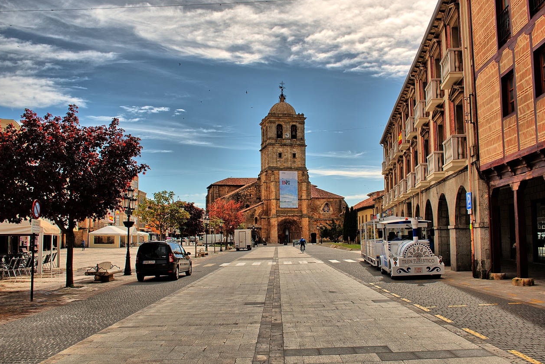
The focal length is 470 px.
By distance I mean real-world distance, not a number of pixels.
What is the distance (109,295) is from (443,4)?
52.7ft

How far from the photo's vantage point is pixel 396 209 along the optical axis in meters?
36.0

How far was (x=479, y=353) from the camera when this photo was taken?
5930 millimetres

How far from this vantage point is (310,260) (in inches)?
1192

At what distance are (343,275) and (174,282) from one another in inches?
254

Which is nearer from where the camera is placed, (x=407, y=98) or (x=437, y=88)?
(x=437, y=88)

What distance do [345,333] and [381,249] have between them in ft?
39.6

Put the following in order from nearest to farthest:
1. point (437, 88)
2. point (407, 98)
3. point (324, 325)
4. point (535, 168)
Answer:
point (324, 325), point (535, 168), point (437, 88), point (407, 98)

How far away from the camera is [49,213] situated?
1487 centimetres

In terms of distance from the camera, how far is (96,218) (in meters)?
16.6

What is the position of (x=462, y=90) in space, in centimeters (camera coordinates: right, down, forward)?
(712, -343, 1753)

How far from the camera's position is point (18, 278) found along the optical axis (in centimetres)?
1847

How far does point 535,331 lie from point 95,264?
992 inches

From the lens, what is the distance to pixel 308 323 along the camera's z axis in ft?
27.5

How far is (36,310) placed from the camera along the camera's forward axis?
10.9 meters

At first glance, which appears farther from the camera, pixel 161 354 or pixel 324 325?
pixel 324 325

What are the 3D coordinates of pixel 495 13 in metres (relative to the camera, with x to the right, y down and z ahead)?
(6.87, -5.19, 14.38)

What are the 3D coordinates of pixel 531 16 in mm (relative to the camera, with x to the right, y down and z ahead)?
(6834, -4360, 12335)

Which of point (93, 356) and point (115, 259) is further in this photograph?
point (115, 259)

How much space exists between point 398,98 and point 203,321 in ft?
82.9

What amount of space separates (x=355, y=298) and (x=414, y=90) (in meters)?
18.7

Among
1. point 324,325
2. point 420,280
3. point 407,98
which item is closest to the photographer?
point 324,325

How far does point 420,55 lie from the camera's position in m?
23.1
